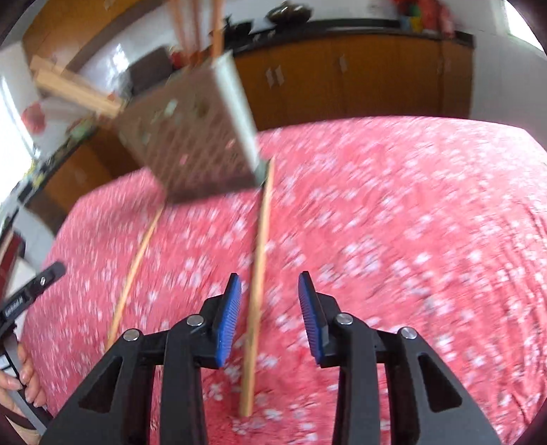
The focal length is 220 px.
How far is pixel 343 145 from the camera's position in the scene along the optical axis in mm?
257

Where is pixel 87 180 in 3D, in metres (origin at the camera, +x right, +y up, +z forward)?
(-1.445, 0.330, 1.208)

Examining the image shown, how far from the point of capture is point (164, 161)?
21.1cm

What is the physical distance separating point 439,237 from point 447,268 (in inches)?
1.18

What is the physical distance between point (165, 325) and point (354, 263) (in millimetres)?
164

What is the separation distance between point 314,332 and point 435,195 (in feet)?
0.613

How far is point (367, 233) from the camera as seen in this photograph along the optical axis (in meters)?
0.167

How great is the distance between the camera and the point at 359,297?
13.6cm

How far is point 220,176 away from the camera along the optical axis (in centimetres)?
23.0

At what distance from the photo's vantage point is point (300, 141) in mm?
283

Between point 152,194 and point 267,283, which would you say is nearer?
point 267,283

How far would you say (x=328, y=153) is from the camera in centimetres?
25.2

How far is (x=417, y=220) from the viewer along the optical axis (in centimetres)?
16.2

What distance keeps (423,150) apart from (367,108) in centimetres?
123.9

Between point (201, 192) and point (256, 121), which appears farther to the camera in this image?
point (256, 121)

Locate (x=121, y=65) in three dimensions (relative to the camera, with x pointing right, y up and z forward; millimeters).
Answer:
(-1384, 1442, 1218)

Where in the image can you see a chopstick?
[258, 277]

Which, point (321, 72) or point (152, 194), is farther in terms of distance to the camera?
point (321, 72)
